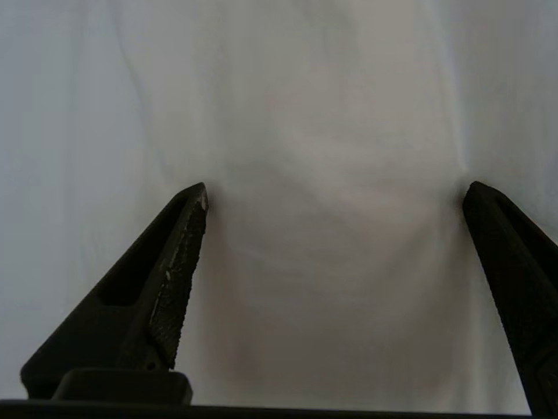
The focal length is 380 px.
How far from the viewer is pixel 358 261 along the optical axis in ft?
0.419

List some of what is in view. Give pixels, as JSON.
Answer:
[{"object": "duvet", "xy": [336, 117]}]

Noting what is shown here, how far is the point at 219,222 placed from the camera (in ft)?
0.458

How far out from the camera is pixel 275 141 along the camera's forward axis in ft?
0.428

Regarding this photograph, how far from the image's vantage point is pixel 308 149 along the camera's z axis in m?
0.131

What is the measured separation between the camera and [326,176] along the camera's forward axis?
130 millimetres

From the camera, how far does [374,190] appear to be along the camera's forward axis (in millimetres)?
129

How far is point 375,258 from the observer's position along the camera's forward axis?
0.127 m
